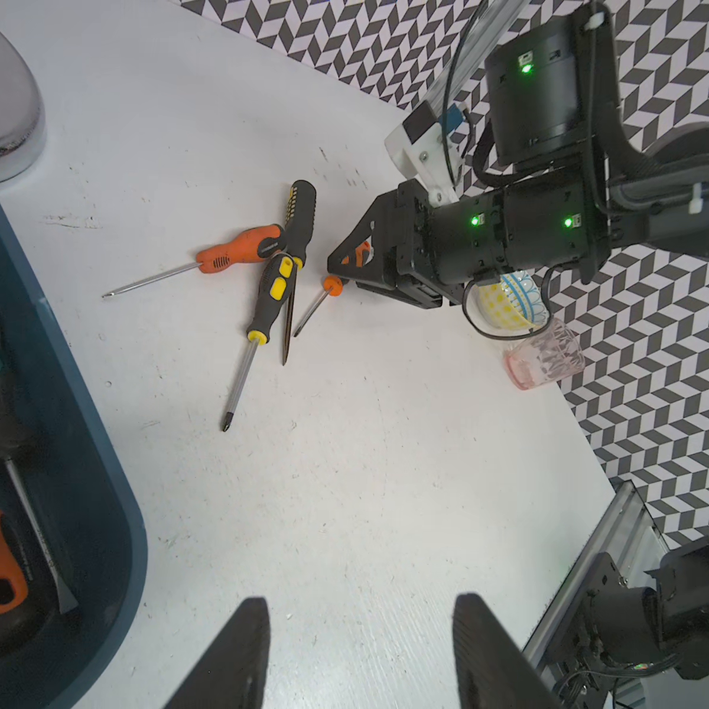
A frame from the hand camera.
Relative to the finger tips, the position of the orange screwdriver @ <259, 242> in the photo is higher.
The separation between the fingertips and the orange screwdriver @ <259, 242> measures 29.6 cm.
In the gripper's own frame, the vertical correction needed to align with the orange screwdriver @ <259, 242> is 3.2 cm up.
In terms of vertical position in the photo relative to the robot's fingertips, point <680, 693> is further down.
